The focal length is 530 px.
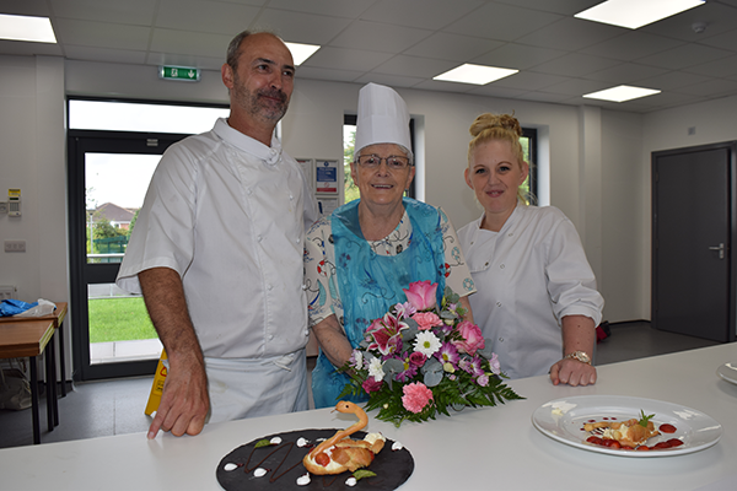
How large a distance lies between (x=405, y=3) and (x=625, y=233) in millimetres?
5540

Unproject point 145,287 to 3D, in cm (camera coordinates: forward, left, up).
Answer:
(134, 57, -11)

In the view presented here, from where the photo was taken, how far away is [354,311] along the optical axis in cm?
154

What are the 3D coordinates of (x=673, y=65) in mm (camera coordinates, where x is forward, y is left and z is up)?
(5438, -3146, 1855)

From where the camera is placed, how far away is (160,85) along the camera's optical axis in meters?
5.17

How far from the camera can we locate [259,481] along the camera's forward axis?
0.85 metres

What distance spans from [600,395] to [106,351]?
5.19 m

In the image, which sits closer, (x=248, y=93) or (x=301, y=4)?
(x=248, y=93)

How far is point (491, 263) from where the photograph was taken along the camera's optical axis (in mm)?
1917

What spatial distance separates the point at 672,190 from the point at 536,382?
7.25m

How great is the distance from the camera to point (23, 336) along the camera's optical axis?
326cm

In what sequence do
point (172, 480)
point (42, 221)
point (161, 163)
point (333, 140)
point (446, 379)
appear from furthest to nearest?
point (333, 140) → point (42, 221) → point (161, 163) → point (446, 379) → point (172, 480)

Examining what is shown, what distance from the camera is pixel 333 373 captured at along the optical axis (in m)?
1.59

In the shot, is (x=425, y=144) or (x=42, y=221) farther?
(x=425, y=144)

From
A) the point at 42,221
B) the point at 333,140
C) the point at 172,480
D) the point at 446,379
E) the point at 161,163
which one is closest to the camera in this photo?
the point at 172,480

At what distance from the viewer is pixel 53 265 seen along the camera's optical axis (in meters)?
4.83

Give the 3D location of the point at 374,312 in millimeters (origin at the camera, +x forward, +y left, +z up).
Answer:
(1523, -16, -193)

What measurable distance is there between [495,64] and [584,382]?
4.51 metres

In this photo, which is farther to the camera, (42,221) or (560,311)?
(42,221)

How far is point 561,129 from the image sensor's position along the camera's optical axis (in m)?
7.23

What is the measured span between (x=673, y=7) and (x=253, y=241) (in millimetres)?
3972

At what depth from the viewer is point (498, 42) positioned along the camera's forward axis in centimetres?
464

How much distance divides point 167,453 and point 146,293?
0.47m
